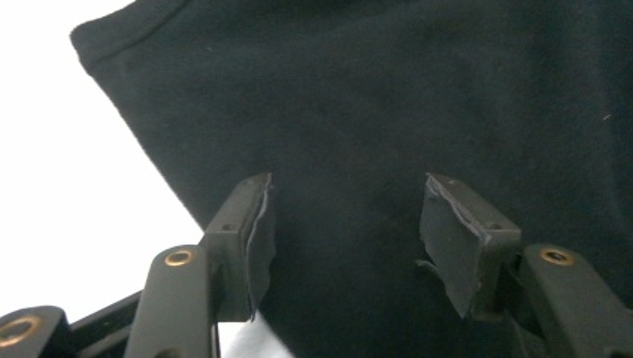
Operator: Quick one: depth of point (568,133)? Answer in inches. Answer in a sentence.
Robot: Looking through the camera, point (568,133) is about 7.0 in away.
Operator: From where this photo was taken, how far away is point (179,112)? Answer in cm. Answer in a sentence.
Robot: Point (179,112) appears at a camera distance of 17.7 cm.
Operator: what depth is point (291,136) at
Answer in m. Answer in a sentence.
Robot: Point (291,136) appears at a camera distance of 0.178 m.
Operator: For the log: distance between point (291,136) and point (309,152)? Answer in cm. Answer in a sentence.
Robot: The segment joining point (291,136) and point (309,152) has a length of 1.4 cm.
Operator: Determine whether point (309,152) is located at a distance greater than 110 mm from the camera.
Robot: yes
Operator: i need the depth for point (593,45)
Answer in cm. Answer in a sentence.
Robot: From where the picture was taken, point (593,45) is about 19.2 cm away.
